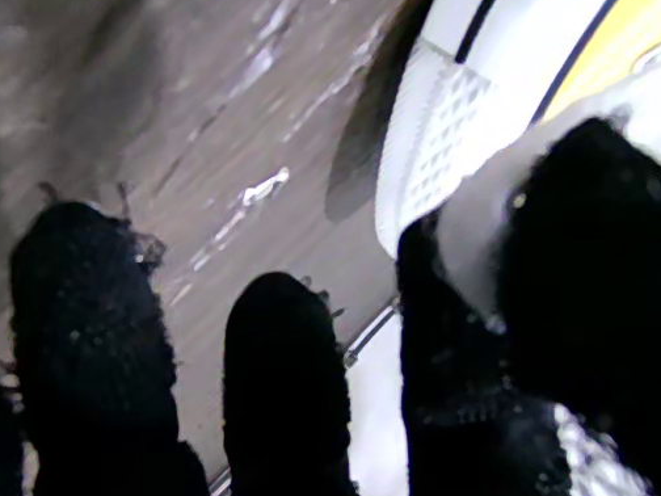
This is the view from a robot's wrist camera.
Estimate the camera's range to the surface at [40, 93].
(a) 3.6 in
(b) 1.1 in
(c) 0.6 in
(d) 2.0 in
a
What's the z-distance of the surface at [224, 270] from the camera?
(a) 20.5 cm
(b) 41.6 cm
a
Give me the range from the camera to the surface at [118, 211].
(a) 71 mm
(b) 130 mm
b
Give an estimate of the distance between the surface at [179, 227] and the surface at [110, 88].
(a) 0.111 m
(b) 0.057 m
b
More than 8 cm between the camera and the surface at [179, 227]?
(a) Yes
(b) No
a
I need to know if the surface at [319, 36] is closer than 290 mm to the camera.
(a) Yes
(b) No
a
